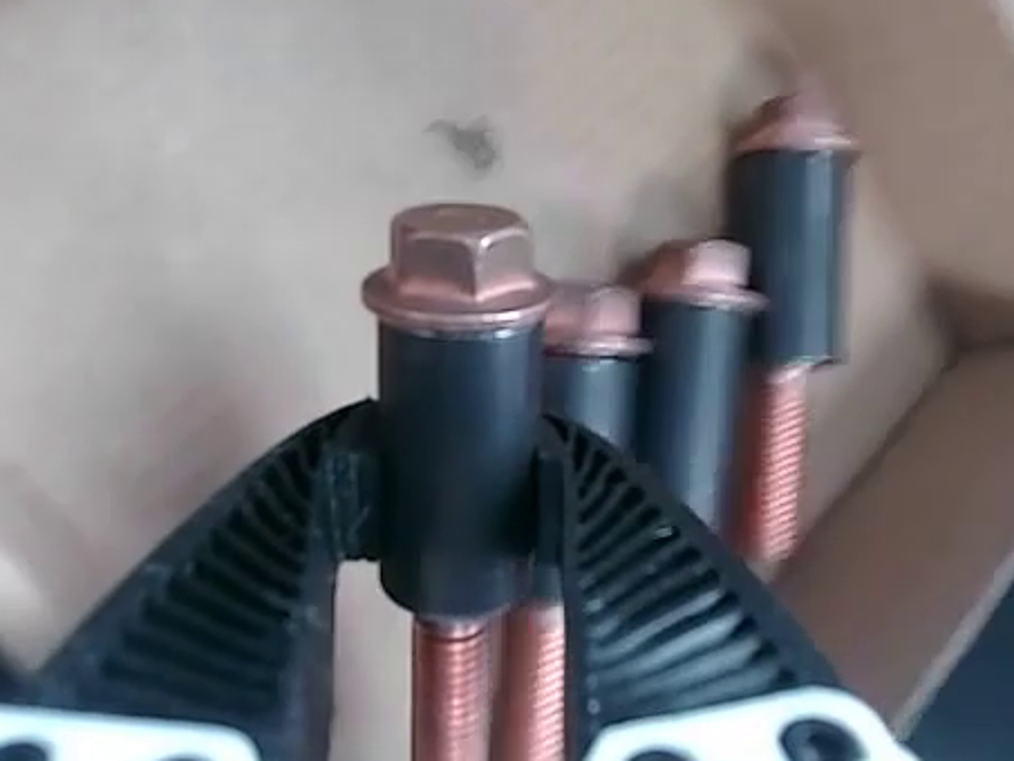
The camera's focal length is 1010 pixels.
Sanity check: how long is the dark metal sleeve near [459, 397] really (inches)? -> Around 1.3 in long.
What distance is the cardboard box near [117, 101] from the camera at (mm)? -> Maybe 154 mm.
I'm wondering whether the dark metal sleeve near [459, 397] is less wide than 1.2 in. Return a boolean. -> True
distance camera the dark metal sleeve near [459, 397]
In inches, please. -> I'd estimate 4.4 in.
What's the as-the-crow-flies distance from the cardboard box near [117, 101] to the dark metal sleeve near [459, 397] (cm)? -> 7.8 cm or so.
